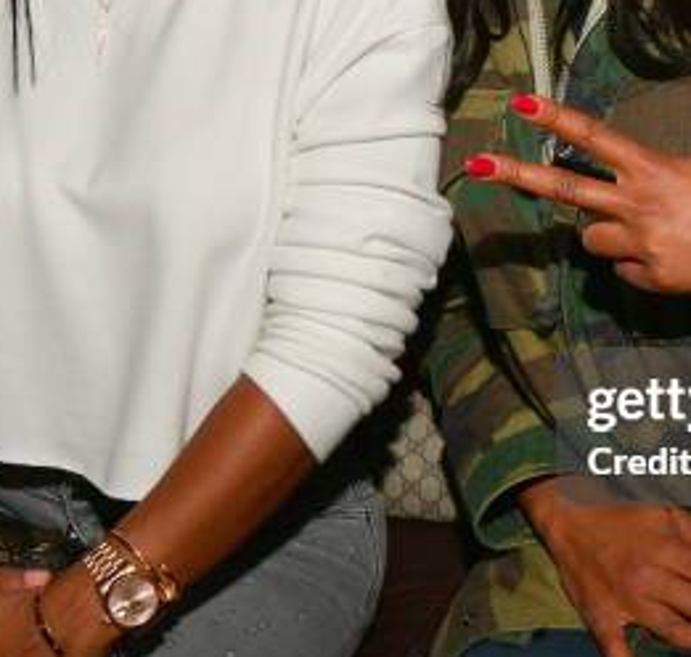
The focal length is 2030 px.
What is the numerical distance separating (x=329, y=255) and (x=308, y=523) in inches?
11.1

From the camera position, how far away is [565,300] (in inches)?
62.6

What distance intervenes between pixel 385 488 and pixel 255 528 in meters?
0.38

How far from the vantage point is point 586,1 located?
1.56 meters

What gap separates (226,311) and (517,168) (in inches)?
12.6

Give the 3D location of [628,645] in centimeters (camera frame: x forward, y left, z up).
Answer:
(152, -21, -23)

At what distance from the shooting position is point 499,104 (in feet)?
5.31

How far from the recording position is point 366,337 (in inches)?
59.6

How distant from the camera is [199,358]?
1557 mm

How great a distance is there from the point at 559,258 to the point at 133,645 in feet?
1.44

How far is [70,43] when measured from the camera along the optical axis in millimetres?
1580

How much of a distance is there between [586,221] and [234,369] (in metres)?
0.29

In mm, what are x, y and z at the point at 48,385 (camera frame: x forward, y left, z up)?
(1608, 233, -44)

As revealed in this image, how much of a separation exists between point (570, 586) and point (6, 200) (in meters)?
0.53

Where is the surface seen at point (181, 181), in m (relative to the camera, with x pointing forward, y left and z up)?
(1.52, 0.12, 0.11)

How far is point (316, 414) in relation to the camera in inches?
59.3

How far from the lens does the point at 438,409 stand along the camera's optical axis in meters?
1.75

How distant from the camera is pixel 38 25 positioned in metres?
1.59
